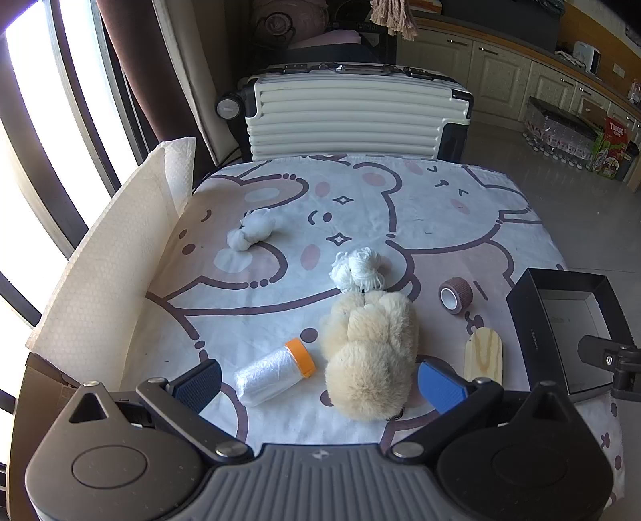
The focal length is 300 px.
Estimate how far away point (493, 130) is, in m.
1.159
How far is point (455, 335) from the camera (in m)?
0.351
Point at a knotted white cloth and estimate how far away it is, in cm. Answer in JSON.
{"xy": [250, 231], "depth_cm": 43.0}
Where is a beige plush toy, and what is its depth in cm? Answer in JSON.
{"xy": [370, 353], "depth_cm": 26.2}
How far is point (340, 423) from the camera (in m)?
0.299
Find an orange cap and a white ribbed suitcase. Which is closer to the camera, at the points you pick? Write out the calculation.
Orange cap: at (301, 358), depth ≈ 30.4 cm
White ribbed suitcase: at (356, 116), depth ≈ 53.1 cm
Comparison: 30.4 < 53.1
Closer to the camera: orange cap
